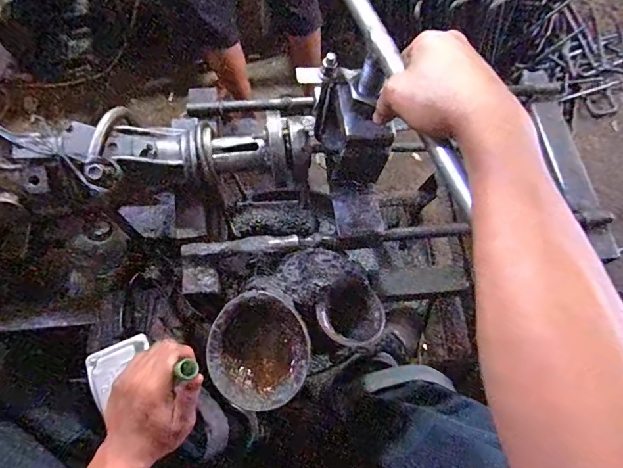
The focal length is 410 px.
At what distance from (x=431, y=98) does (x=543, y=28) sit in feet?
4.877

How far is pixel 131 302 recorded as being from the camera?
1.783 feet

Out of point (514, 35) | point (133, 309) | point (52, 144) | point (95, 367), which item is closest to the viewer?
point (52, 144)

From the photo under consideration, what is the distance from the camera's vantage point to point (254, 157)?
1.609 feet

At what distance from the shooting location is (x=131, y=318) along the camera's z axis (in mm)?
538

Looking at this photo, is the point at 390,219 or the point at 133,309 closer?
the point at 390,219

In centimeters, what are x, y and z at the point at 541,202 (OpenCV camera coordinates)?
(13.9, -1.9, 25.0)

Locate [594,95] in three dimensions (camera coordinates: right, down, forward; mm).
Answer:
(1091, -533, 1598)

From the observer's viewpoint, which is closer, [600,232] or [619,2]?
[600,232]

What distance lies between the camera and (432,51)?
12.10 inches

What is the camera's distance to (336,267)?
1.609ft

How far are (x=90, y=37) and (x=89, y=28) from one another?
27mm

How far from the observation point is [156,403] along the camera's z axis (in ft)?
1.370

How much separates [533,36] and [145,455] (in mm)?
1642

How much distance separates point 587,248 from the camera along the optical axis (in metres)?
0.245

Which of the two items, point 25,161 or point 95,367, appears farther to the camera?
point 95,367

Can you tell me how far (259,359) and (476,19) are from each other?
4.166ft

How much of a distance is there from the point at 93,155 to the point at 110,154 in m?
0.019

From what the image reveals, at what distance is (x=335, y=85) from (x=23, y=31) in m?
1.566

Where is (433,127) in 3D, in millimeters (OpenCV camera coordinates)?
(88, -76, 298)

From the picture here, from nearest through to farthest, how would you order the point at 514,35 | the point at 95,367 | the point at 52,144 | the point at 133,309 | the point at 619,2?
the point at 52,144, the point at 95,367, the point at 133,309, the point at 514,35, the point at 619,2

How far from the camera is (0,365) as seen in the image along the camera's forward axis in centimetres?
54.3

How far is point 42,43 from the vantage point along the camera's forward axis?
1484 mm
